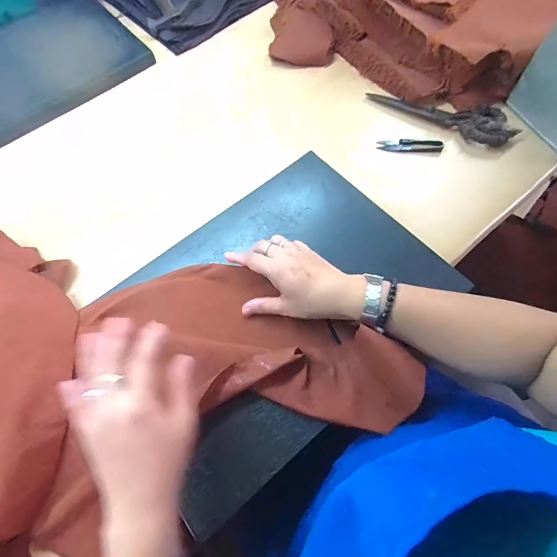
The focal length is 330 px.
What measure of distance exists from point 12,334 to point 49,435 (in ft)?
0.394

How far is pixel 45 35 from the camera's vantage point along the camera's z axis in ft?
2.096

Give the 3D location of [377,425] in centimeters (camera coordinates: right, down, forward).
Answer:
(10.4, 15.4, 34.9)

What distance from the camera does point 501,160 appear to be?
1.663 feet

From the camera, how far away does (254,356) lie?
1.209 feet

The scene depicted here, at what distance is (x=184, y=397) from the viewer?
29.8 centimetres

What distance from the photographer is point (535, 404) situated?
12.43 inches

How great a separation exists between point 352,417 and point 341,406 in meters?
0.016

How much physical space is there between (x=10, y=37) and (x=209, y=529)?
904 millimetres

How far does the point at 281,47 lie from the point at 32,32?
0.486m

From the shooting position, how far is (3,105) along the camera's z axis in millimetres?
579

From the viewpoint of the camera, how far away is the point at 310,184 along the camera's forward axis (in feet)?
1.579

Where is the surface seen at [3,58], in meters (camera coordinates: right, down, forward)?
(-0.508, -0.407, 0.618)

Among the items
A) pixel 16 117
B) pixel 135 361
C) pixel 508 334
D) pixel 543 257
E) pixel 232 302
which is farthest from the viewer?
pixel 543 257

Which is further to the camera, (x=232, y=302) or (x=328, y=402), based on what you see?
(x=232, y=302)

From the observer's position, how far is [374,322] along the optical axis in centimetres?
34.3

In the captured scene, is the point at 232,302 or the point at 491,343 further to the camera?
the point at 232,302

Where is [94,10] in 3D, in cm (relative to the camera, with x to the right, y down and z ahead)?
(-36.7, -53.4, 66.6)

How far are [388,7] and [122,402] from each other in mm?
666

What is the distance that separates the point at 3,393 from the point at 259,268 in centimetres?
29.9

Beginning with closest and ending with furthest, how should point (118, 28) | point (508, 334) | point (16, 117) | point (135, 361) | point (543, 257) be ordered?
point (135, 361) < point (508, 334) < point (16, 117) < point (118, 28) < point (543, 257)

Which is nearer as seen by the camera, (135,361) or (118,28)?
(135,361)

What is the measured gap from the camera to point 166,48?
2.118 ft
